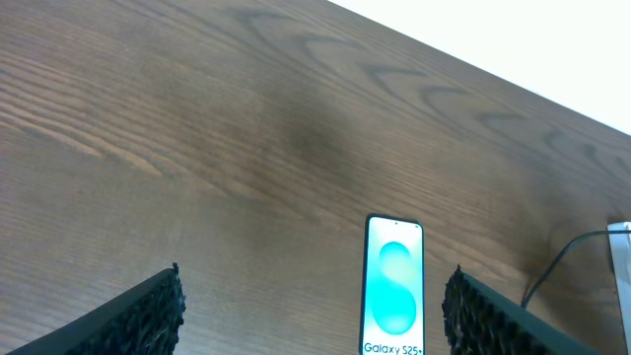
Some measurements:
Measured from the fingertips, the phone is 298 mm away.
